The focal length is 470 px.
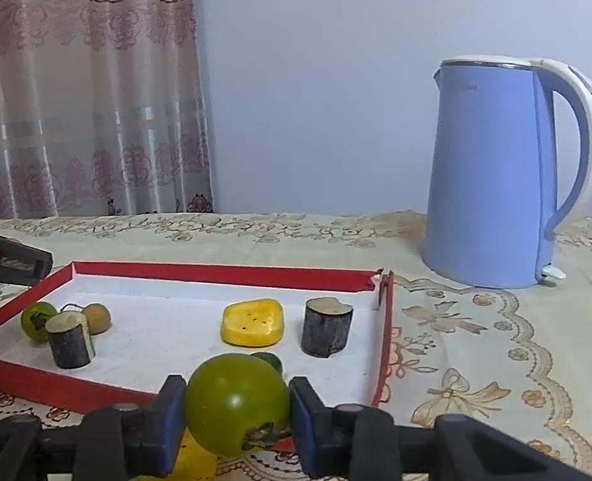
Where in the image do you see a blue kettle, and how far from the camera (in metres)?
(499, 172), 0.436 metres

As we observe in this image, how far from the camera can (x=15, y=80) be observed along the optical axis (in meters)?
0.97

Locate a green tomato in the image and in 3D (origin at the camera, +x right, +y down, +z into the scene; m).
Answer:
[238,402], at (-0.015, 0.043, 0.119)

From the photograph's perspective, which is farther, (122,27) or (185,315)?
(122,27)

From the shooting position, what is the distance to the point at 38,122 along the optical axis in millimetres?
1009

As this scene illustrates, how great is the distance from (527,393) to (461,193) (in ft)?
0.76

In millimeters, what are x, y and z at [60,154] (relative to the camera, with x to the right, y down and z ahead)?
(-583, -226, 1078)

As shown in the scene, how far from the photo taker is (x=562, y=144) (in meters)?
1.04

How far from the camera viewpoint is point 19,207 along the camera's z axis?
1071 millimetres

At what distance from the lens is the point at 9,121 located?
3.285ft

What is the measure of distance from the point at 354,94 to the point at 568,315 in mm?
932

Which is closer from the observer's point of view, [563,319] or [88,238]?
[563,319]

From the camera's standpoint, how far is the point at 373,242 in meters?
0.59

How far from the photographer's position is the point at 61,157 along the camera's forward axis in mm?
1079

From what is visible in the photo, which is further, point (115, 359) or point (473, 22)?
point (473, 22)

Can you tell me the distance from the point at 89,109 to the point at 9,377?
40.43 inches

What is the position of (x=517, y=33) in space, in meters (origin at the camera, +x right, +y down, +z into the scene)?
(0.515, -0.472, 0.930)

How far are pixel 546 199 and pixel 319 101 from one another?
0.90 metres

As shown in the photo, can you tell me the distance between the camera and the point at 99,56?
114.6cm
